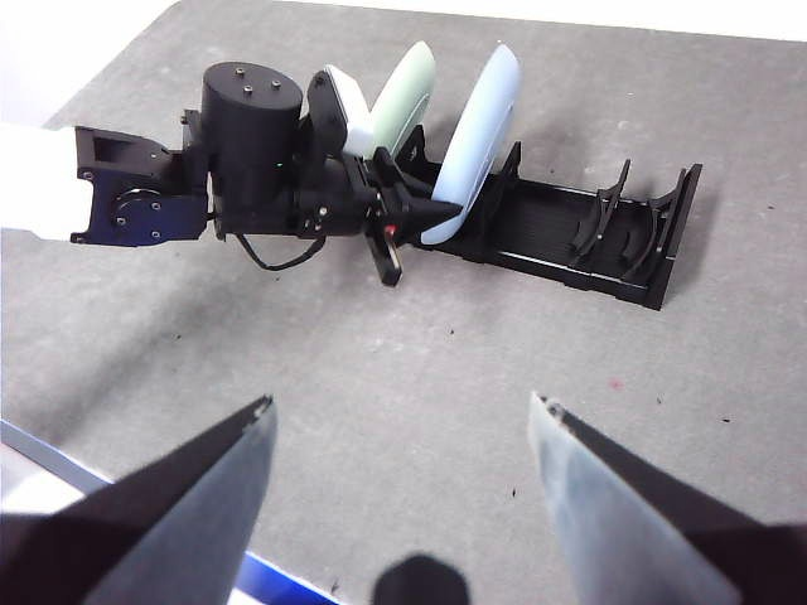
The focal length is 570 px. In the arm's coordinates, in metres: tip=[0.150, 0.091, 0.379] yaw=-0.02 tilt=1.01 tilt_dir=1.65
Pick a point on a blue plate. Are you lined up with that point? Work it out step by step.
Blue plate: at (478, 120)
Where the gripper would land, going straight down: below the image
Offset right in the image ≈ 0.025 m
Offset up in the image ≈ 0.343 m
Image right, in the arm's axes = (cos(yaw), sin(yaw)) = (cos(-0.02), sin(-0.02)) = (1.000, -0.020)
Image up, in the arm's axes = (-sin(yaw), cos(yaw)) = (0.020, 1.000)
Move = offset right × image right + offset up × image up = 0.025 × (1.000, -0.020) + 0.343 × (0.020, 1.000) = (0.032, 0.343) m
New position = tip + move = (0.150, 0.091) + (0.032, 0.343) = (0.182, 0.434) m
Length of the move = √(0.032² + 0.343²) = 0.344 m
Lined up (within 0.02 m)? 0.344 ≥ 0.02, so no
